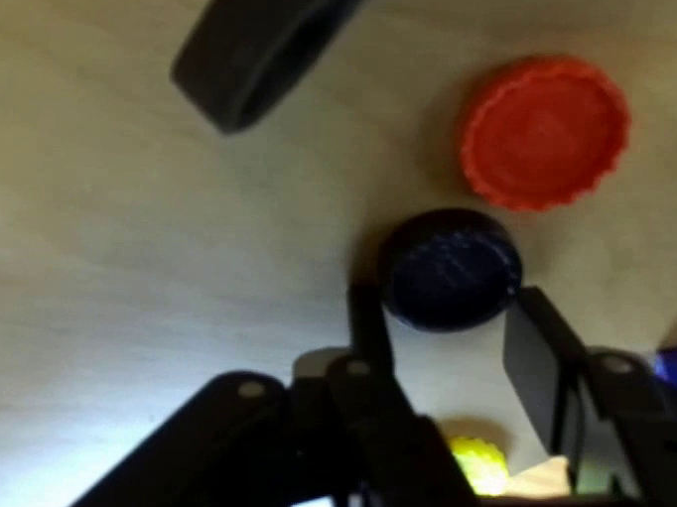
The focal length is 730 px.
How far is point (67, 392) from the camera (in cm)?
18.6
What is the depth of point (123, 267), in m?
0.16
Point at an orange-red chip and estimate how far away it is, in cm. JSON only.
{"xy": [544, 133], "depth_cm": 13.9}
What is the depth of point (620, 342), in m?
0.18
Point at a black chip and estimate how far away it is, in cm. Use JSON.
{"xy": [450, 273], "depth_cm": 15.7}
